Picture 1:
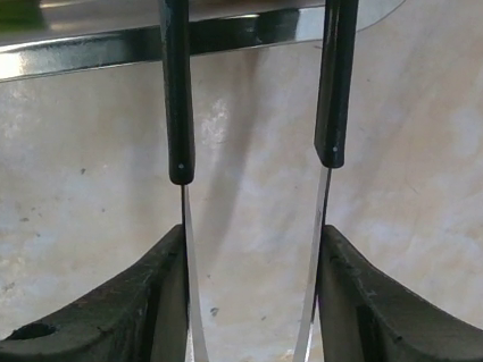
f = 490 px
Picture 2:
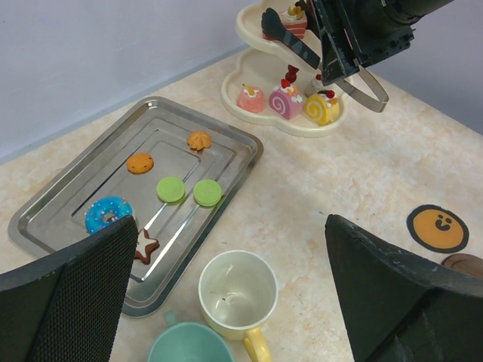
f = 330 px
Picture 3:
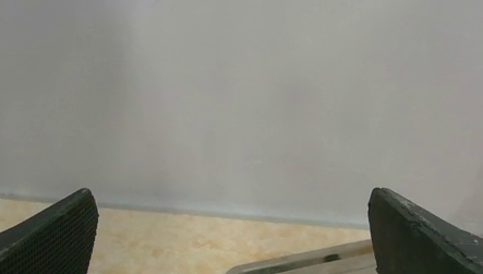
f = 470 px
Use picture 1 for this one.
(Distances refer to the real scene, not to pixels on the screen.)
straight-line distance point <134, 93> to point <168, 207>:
1.9 inches
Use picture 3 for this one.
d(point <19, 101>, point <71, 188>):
6.3 inches
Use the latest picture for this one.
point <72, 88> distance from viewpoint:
26.7 inches
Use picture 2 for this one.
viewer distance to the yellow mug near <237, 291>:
16.0 inches
